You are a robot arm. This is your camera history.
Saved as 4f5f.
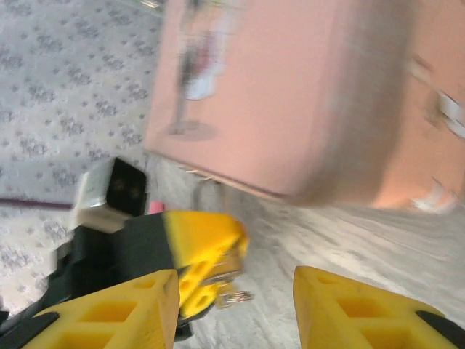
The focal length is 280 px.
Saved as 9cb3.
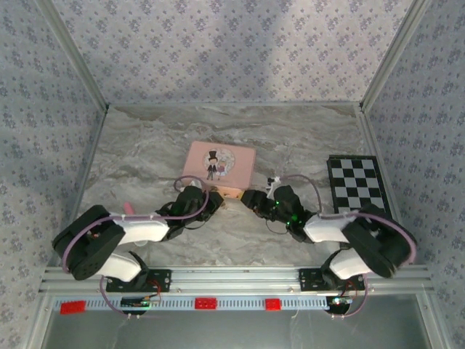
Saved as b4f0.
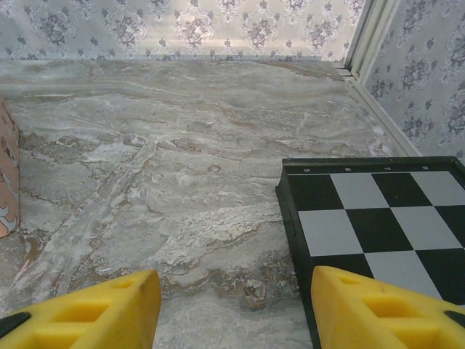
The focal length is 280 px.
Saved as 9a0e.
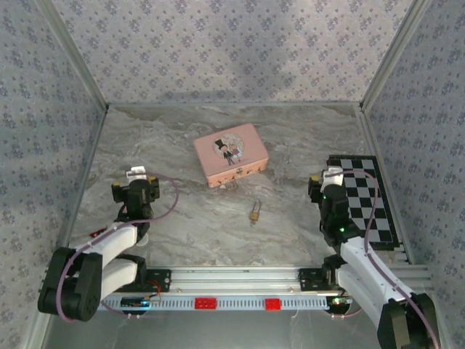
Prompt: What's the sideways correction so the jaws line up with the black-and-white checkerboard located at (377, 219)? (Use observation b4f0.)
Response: right by 12 centimeters

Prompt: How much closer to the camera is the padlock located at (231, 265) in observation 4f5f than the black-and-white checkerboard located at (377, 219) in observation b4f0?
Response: 6 centimeters

